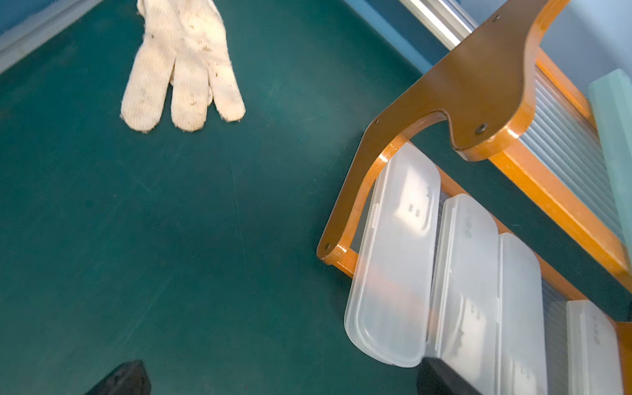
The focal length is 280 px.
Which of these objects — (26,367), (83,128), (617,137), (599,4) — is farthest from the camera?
(599,4)

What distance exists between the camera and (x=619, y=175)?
0.769ft

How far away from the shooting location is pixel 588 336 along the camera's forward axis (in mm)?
390

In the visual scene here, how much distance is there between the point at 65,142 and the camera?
0.187 metres

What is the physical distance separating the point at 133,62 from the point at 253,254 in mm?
188

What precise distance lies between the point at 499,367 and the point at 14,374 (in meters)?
0.377

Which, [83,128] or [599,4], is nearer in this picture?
[83,128]

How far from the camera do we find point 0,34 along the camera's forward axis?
0.190 m

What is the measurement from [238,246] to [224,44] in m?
0.193

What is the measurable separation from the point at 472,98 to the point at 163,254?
0.235 meters

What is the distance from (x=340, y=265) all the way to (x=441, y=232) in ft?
0.445

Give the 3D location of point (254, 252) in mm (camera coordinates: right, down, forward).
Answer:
(-54, 45, 235)

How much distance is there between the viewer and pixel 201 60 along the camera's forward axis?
25.7 cm

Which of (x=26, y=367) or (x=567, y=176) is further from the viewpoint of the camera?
(x=567, y=176)

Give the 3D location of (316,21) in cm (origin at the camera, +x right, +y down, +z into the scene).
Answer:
(-0.3, -21.0, 37.0)

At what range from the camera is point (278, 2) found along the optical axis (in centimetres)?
34.7

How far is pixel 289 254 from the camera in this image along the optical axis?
0.824 feet

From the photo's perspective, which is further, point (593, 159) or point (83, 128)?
point (593, 159)

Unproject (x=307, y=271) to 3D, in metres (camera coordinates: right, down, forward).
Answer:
(-0.010, 0.063, 0.256)

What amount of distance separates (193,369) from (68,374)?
0.241ft

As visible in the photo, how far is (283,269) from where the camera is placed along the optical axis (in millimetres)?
244

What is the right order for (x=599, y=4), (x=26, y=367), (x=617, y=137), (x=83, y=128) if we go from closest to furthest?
(x=26, y=367), (x=83, y=128), (x=617, y=137), (x=599, y=4)

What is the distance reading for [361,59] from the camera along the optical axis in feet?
1.287
